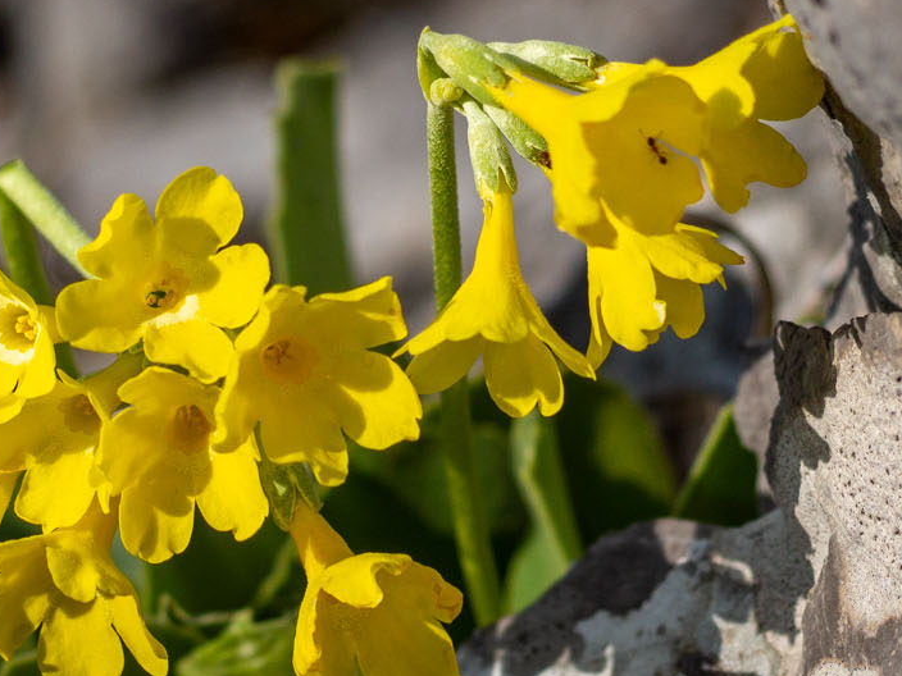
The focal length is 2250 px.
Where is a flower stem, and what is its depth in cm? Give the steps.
Position in the image: (460, 391)
Opposite edges: (434, 105), (479, 621)
Apparent span = √((479 - 434)² + (621 - 105)²) = 518 px
Real span ≈ 5.4 cm
Depth = focal length · real span / apparent span = 2250 · 5.4 / 518 = 23.5 cm
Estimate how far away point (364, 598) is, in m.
0.21
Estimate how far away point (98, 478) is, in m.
0.21
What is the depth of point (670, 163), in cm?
20.3
